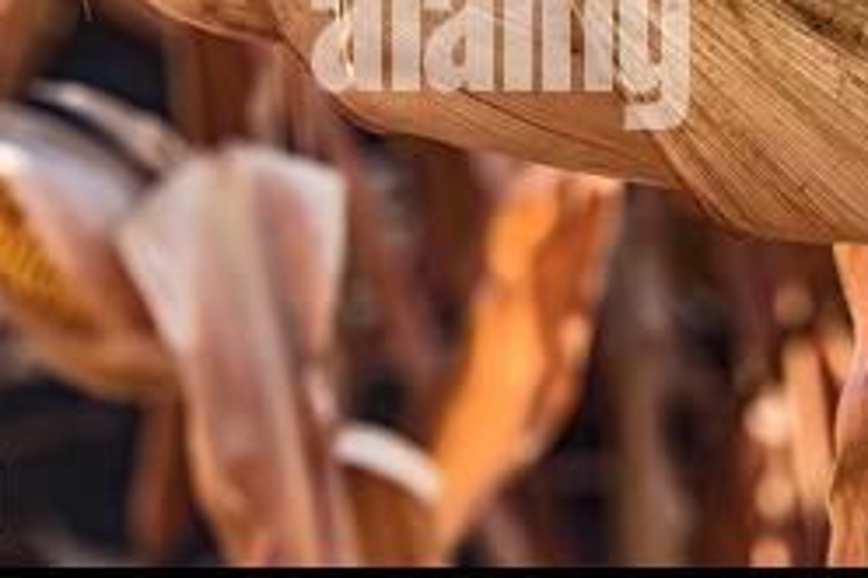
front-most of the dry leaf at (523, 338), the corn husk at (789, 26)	the corn husk
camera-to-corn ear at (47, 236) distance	1.24 metres
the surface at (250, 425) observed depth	1.19 metres
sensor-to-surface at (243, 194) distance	1.20 metres
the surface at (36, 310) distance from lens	1.29 metres
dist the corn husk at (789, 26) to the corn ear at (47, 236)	0.46 metres
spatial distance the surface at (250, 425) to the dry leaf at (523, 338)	0.16 metres
